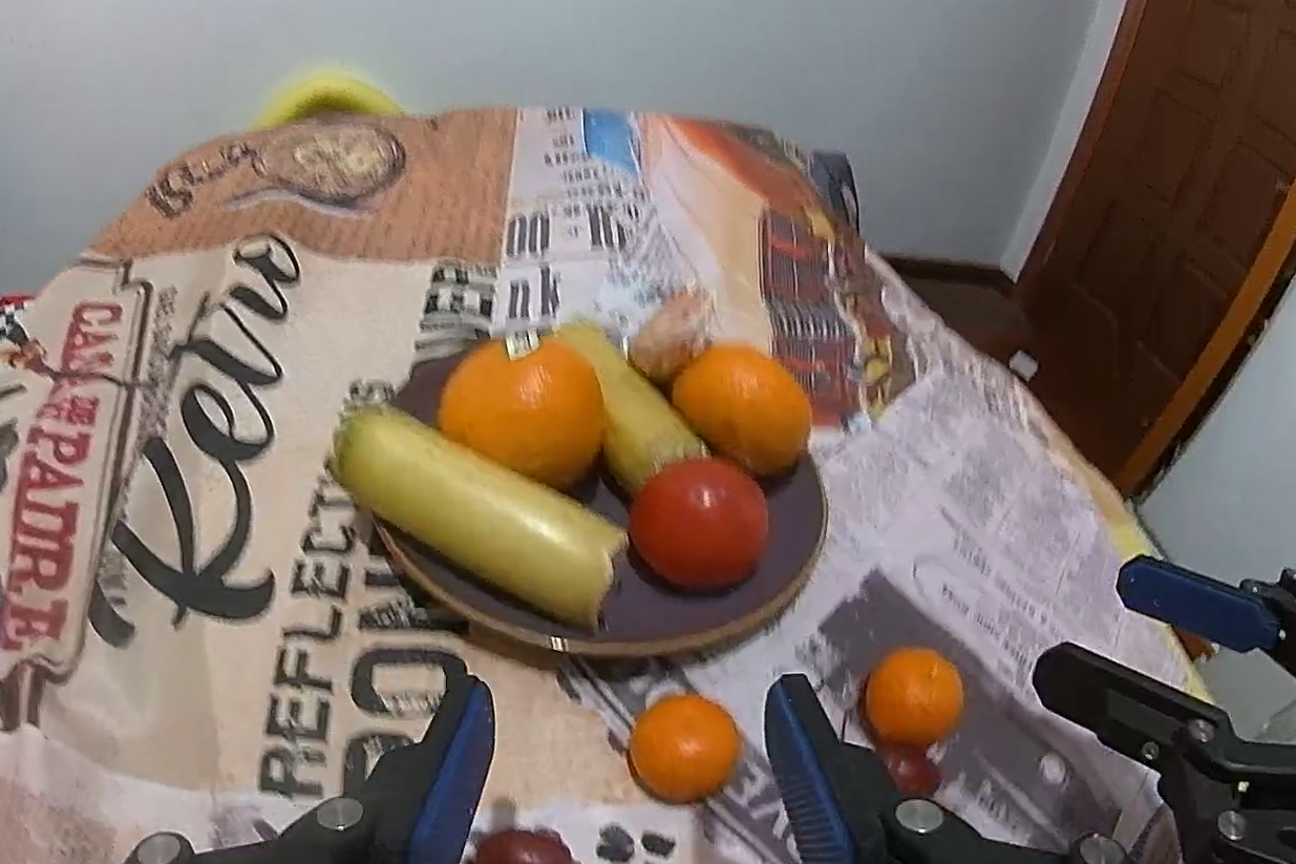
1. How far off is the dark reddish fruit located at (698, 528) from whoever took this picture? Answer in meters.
Its depth is about 0.222 m.
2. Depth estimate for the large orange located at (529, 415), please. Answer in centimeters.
Roughly 22.4 cm.
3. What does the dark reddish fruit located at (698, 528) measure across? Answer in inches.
Just about 2.0 in.
